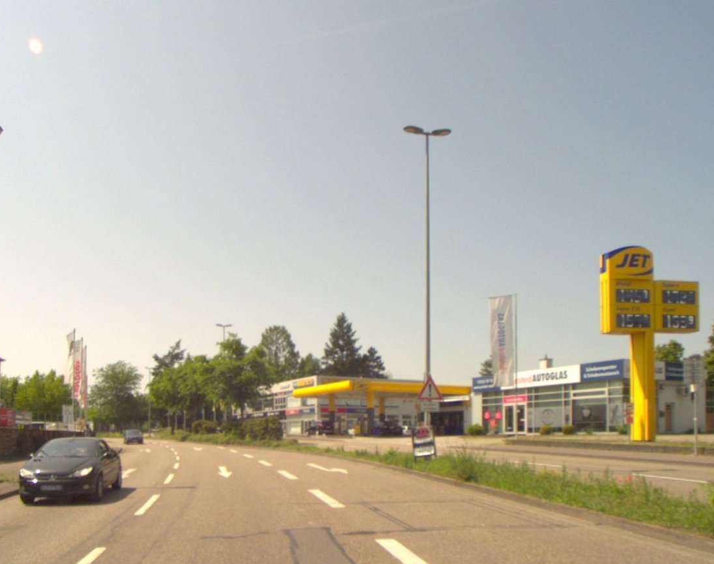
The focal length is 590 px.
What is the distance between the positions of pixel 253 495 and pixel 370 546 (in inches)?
248

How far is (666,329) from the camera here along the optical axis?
2671cm

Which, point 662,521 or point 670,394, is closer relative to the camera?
point 662,521

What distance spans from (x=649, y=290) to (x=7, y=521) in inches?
992

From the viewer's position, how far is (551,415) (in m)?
42.9

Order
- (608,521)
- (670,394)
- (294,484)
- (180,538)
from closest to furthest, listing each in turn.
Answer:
(180,538), (608,521), (294,484), (670,394)

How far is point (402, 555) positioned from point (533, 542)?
2.08 meters

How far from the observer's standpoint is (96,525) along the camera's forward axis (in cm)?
891

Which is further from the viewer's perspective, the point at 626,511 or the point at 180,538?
the point at 626,511

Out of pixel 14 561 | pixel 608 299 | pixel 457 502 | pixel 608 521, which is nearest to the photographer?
pixel 14 561

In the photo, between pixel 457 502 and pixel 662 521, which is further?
pixel 457 502

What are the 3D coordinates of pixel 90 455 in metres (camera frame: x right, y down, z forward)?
(-6.22, 3.88, 12.51)

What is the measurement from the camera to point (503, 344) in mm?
33963

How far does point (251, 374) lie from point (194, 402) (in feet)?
78.7

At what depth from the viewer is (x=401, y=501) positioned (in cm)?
1212

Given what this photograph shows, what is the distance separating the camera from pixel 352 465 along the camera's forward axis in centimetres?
2222

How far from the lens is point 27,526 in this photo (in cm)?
876

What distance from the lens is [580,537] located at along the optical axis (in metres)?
8.39

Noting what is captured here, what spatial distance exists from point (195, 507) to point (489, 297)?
25.9 m

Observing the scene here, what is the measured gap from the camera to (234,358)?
44.1 metres

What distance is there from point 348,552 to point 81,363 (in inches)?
1576

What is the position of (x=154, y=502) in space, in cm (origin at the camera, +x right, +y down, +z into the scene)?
(-444, 468, 1177)

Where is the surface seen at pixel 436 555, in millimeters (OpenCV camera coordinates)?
(982, 3349, 7062)
